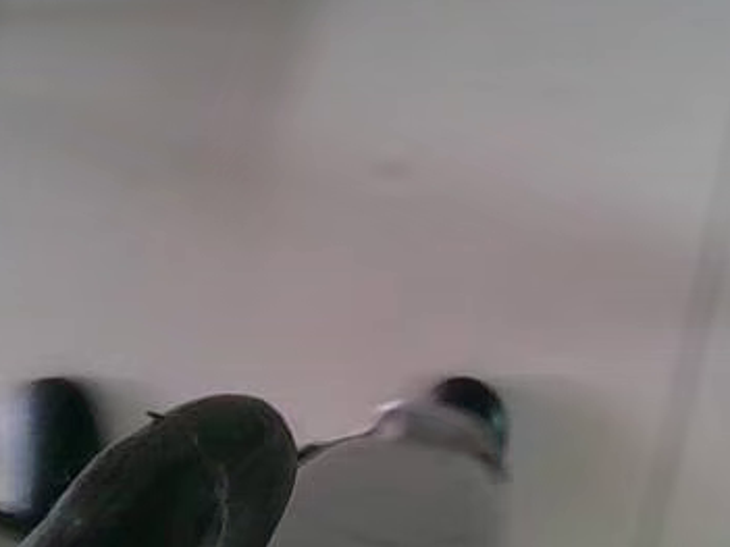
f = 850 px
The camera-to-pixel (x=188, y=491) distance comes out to 7.7 centimetres.
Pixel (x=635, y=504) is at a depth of 63.6 centimetres.
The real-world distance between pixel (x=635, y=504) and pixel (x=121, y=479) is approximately 62.9 centimetres.
